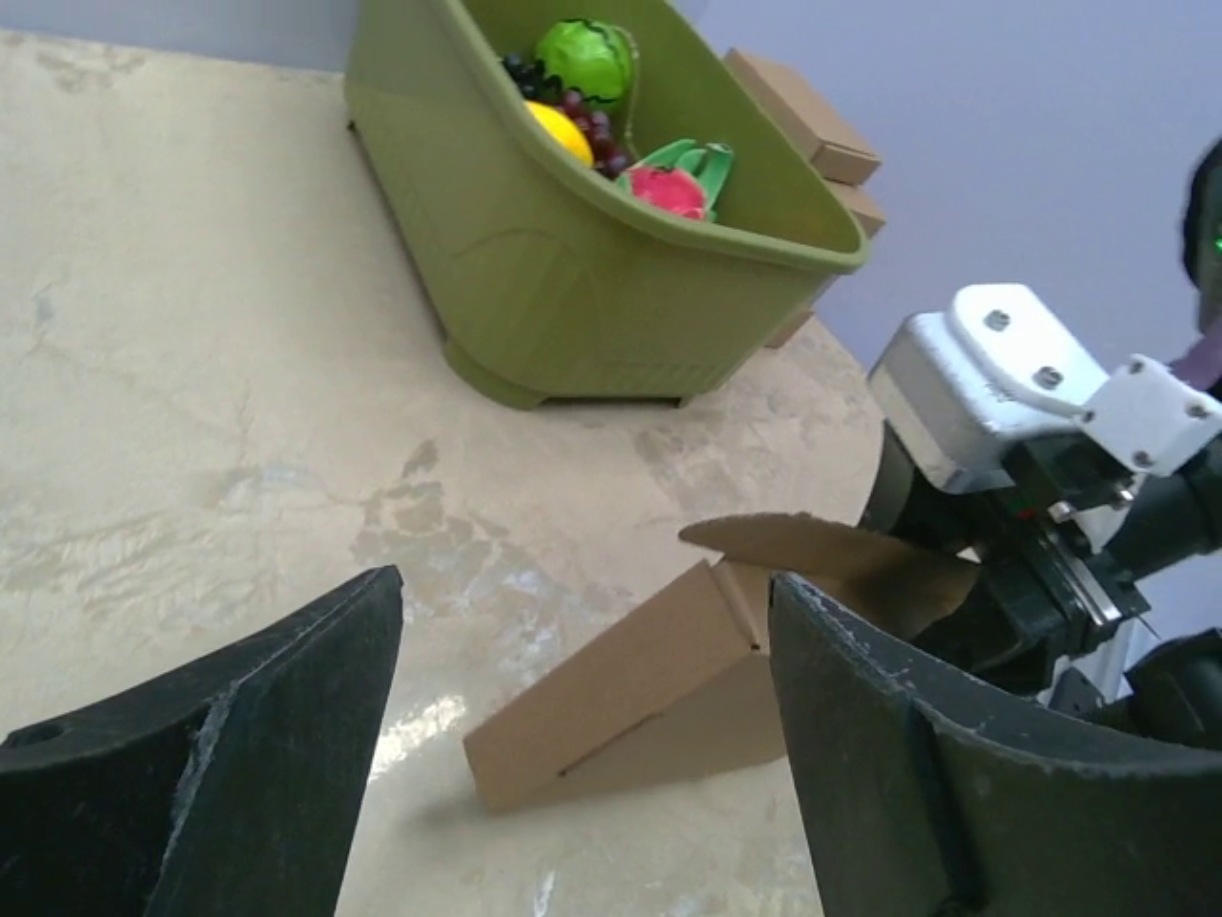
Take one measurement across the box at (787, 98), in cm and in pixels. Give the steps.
Real span ≈ 14.5 cm
Opposite edges: (742, 51), (865, 180)
Apparent span = sqrt((865 - 742)^2 + (180 - 51)^2) = 178 px
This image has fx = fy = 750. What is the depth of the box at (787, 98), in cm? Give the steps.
Depth = focal length * real span / apparent span = 750 * 14.5 / 178 = 61.1 cm
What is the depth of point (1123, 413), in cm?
15.0
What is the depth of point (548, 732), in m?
0.25
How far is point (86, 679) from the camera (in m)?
0.27
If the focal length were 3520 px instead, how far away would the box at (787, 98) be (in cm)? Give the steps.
Depth = focal length * real span / apparent span = 3520 * 14.5 / 178 = 286.7 cm
